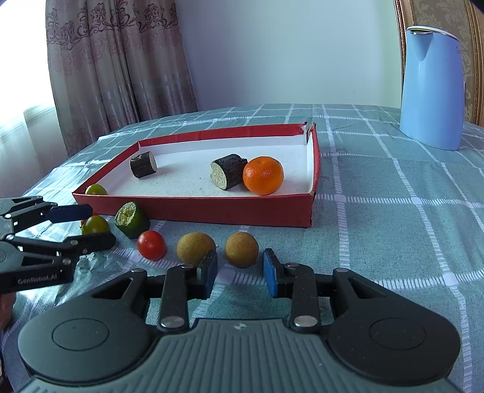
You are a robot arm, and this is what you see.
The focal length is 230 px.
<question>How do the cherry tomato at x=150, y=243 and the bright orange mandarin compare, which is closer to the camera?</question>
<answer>The cherry tomato.</answer>
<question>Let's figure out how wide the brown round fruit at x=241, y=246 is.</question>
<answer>Approx. 1 inch.</answer>
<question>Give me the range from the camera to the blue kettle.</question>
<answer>Approx. 11 inches.</answer>
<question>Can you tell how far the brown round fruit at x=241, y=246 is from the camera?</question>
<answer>Approx. 6 inches.</answer>
